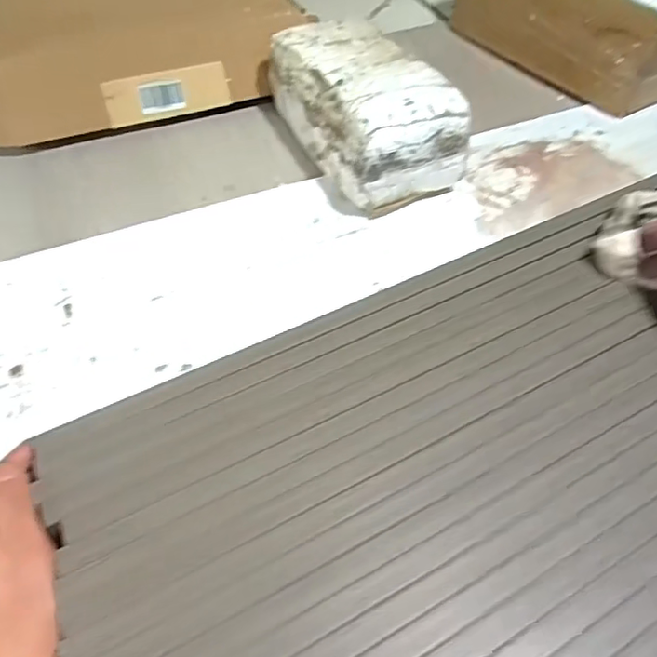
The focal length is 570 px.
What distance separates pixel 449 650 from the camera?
0.280 m

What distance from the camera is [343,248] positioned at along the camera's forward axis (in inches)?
21.86

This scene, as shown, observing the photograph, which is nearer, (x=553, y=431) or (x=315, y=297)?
(x=553, y=431)

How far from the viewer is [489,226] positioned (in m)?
0.593

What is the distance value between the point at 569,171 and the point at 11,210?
60.6cm

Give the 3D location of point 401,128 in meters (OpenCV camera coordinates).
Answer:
(0.066, -0.180, 0.519)

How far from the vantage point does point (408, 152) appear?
1.755 feet

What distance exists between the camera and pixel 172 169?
0.631 m

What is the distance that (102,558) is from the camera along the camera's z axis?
12.04 inches

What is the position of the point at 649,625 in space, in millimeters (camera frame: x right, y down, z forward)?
(161, 149, 289)

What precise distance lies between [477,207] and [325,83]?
20.4 centimetres

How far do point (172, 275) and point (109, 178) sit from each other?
176 mm

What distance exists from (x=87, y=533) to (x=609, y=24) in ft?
2.547

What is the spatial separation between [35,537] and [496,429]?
269 millimetres

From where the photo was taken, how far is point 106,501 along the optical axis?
326mm

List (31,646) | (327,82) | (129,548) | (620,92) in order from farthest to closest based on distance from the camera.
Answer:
1. (620,92)
2. (327,82)
3. (129,548)
4. (31,646)

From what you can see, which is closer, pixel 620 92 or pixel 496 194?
pixel 496 194

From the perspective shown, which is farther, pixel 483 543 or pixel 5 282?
pixel 5 282

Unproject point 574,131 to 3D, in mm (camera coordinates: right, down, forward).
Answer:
(306, -245, 716)

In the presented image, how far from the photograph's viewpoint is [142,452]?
1.138ft

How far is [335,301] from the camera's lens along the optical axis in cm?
51.4

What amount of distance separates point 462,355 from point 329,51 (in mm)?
376

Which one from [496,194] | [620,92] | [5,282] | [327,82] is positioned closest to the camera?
[5,282]
